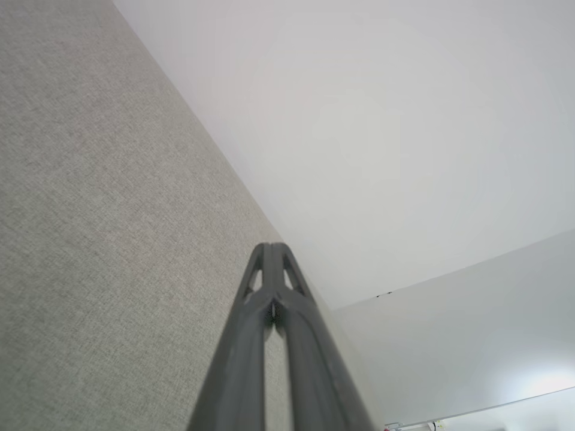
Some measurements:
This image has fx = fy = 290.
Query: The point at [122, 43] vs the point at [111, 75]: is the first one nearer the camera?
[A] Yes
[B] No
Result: B
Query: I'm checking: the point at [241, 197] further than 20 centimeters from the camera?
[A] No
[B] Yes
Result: B
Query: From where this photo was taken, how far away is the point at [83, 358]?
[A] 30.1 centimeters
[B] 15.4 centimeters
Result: B
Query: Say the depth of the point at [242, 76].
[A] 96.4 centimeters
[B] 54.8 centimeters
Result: B
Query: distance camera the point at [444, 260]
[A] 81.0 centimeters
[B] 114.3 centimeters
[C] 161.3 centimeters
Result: A
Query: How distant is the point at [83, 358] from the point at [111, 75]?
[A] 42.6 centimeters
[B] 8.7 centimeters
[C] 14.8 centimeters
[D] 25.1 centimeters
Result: D
